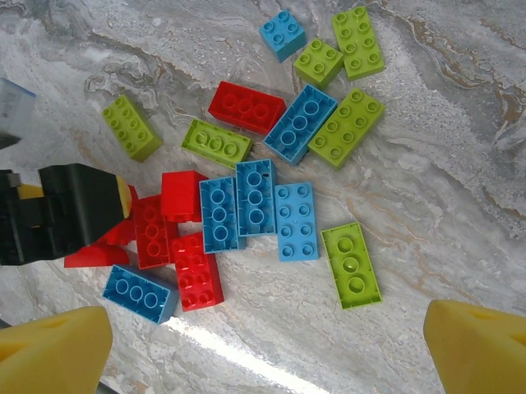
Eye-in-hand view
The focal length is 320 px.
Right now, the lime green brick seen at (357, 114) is 21 centimetres from the gripper tips.
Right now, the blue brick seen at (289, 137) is 21 centimetres from the gripper tips.
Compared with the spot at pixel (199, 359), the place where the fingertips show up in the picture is higher.
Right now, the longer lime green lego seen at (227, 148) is 22 centimetres from the gripper tips.
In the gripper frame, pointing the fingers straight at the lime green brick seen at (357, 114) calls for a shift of 8 centimetres right and 2 centimetres up.
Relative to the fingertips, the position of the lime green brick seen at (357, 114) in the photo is higher.
